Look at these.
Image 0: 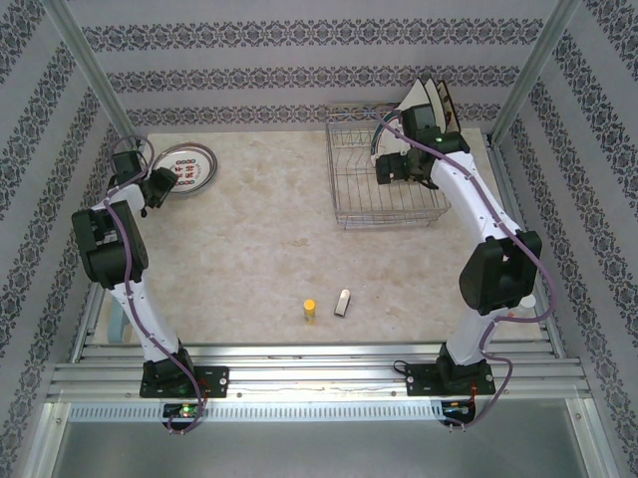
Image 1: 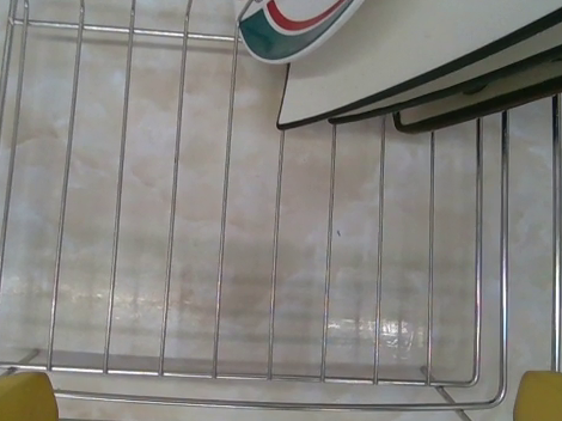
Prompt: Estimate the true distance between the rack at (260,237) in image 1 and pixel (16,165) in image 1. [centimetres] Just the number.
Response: 15.6

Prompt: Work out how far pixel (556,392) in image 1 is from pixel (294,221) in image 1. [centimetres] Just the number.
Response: 21.8

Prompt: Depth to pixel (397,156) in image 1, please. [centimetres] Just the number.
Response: 30.2

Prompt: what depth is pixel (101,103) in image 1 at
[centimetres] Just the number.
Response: 29.5

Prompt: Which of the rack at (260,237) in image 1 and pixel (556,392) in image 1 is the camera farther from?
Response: rack at (260,237) in image 1

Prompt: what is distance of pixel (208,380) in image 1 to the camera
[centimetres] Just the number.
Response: 28.0

